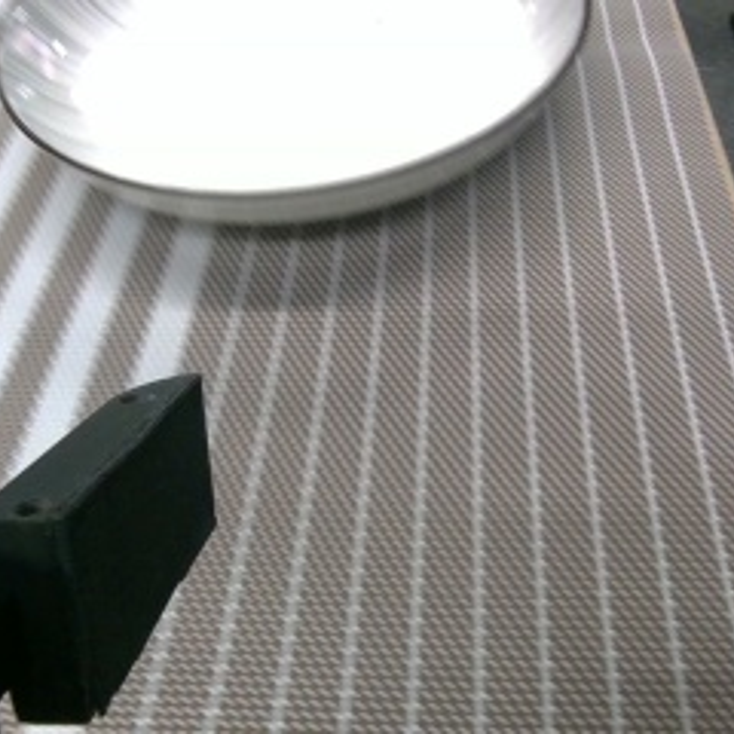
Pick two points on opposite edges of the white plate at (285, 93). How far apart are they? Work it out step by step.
Actual span: about 14.2 cm
Edges: (10, 111), (530, 111)
Apparent span = 530 - 10 = 520 px
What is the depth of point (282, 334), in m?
0.176
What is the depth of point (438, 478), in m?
0.152
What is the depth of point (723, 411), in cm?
15.9
